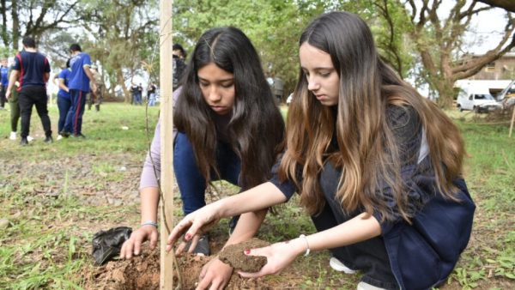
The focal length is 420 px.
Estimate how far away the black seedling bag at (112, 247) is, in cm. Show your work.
Endpoints: (92, 238), (129, 238)
Real size ~ 16.5 cm
Size in pixels = 129 - 92 = 37 px
Distance from the camera = focal length * real size / size in pixels = 420 * 16.5 / 37 = 187.3 cm
